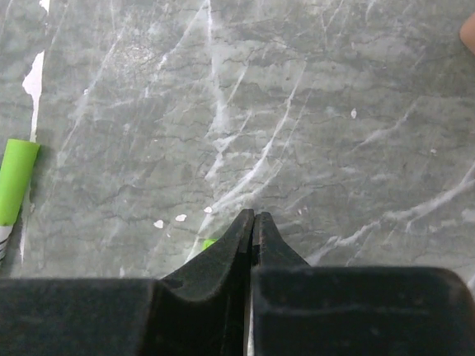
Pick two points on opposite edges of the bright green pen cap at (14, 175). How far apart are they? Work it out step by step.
Real size ≈ 4.1 cm
Opposite edges: (1, 225), (24, 141)
Size in the image = √((24 − 1)² + (225 − 141)²) = 87 px
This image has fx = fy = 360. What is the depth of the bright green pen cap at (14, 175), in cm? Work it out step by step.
Distance = focal length × real size ÷ size in the image = 360 × 4.1 ÷ 87 = 17.0 cm
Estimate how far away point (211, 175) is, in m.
0.157
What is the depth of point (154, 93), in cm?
16.0
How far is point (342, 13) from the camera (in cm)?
14.6
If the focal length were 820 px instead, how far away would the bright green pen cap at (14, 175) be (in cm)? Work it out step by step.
Distance = focal length × real size ÷ size in the image = 820 × 4.1 ÷ 87 = 38.6 cm
